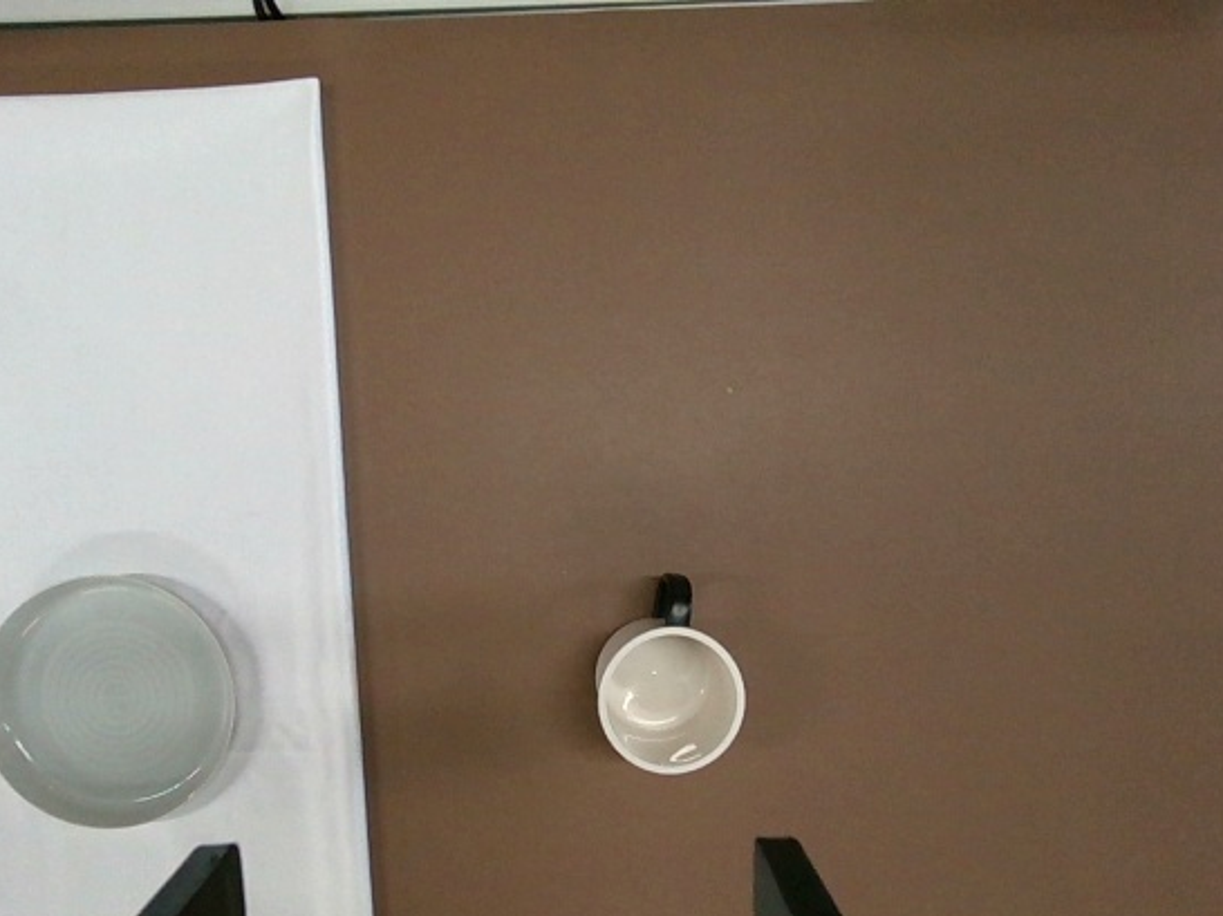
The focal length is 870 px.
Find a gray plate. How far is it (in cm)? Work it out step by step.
Pixel: (106, 697)
Endpoints: (94, 576), (120, 828)
Size in pixels = √((120 - 94)² + (828 - 576)²) = 253 px
Real size ≈ 18.6 cm
Distance = focal length · real size / size in pixels = 870 · 18.6 / 253 = 64.0 cm
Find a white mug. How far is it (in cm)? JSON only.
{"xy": [675, 697], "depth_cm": 64.2}
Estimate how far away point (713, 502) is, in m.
0.64
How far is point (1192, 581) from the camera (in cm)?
64.4
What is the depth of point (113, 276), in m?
0.62
